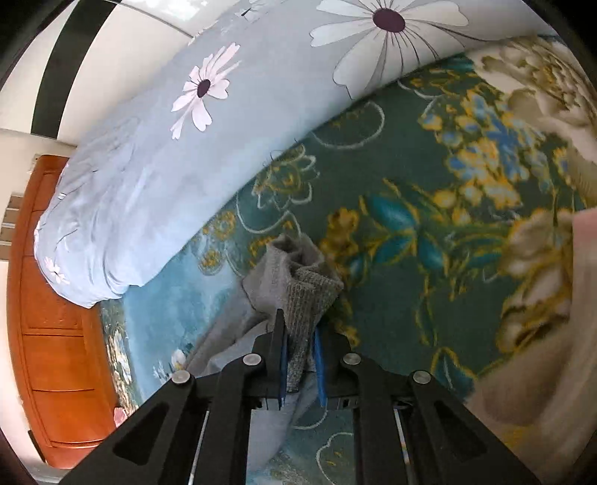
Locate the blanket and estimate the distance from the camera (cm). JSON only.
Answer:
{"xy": [410, 187], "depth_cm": 16.0}

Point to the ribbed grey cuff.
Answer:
[310, 295]

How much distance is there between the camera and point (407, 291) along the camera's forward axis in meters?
0.157

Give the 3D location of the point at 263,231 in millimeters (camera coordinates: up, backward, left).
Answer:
(23, -246, 37)

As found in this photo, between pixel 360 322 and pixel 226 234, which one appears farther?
pixel 226 234

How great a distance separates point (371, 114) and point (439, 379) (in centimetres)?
23.4

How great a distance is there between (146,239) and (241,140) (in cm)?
26.3

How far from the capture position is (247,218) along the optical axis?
0.263 meters

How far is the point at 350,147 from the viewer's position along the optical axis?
19.3 cm

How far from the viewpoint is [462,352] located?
0.125m

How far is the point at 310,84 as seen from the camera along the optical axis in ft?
0.581

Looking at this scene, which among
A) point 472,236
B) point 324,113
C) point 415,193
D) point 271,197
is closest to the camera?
point 472,236

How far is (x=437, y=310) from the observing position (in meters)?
0.142

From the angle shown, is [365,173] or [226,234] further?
[226,234]

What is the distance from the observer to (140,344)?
46.5cm

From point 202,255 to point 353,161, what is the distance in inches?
9.41

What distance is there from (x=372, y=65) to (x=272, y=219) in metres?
0.186

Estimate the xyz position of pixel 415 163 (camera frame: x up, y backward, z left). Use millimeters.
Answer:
(71, -158, -94)

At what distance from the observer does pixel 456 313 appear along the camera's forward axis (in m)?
0.133
